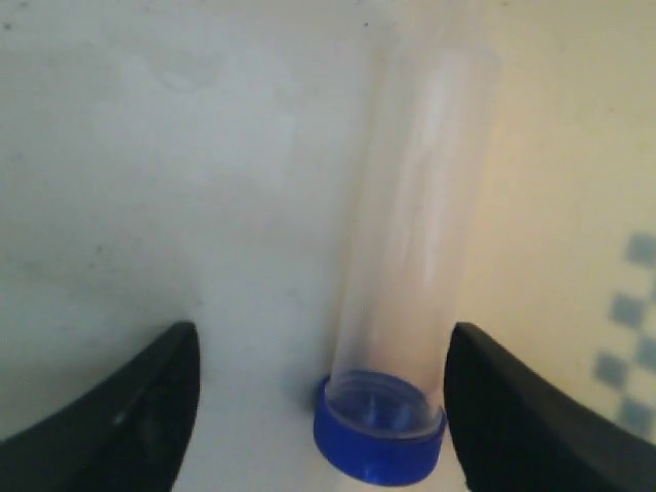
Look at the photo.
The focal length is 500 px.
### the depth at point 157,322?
10.4 cm

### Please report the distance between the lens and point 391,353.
12.8 cm

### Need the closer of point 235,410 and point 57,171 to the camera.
point 57,171

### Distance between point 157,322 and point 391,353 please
5.8 cm

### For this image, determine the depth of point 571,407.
8.2 cm

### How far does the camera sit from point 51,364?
9.7 cm

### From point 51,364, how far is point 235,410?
4.0 cm

